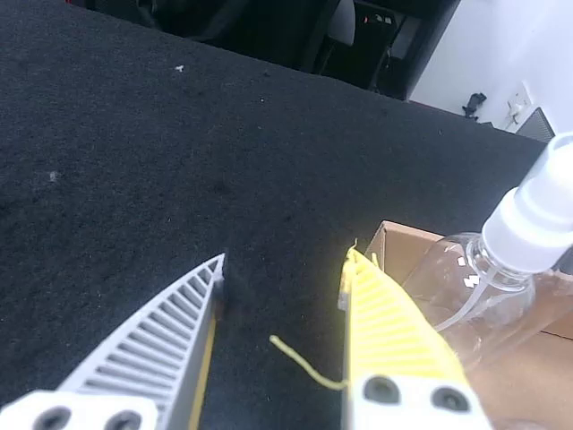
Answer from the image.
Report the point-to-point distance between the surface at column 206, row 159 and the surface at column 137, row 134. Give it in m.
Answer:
0.061 m
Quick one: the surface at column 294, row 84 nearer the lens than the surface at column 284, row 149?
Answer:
no
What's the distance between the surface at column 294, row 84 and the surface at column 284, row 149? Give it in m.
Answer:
0.123 m
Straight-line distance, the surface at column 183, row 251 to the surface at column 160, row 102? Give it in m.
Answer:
0.178 m
